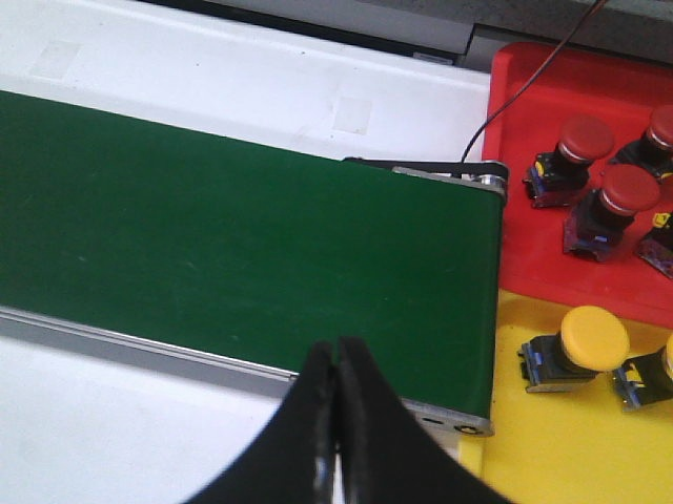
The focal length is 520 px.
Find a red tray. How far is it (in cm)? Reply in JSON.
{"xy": [615, 89], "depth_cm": 47.2}
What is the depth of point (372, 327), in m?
0.30
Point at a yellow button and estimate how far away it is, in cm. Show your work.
Pixel: (594, 338)
Edges: (562, 338), (628, 338)
Size in the image = 628 - 562 = 66 px
Actual size ≈ 3.7 cm
Distance from the camera = focal length · actual size / size in the image = 520 · 3.7 / 66 = 29.2 cm
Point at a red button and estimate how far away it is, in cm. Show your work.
Pixel: (587, 137)
Edges: (565, 124), (609, 150)
Size in the image = √((609 - 565)² + (150 - 124)²) = 51 px
Actual size ≈ 3.4 cm
Distance from the camera = focal length · actual size / size in the image = 520 · 3.4 / 51 = 34.7 cm
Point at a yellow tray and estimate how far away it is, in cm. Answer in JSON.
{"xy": [569, 446], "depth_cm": 33.8}
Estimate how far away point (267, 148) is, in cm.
35.6
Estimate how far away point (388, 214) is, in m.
0.34
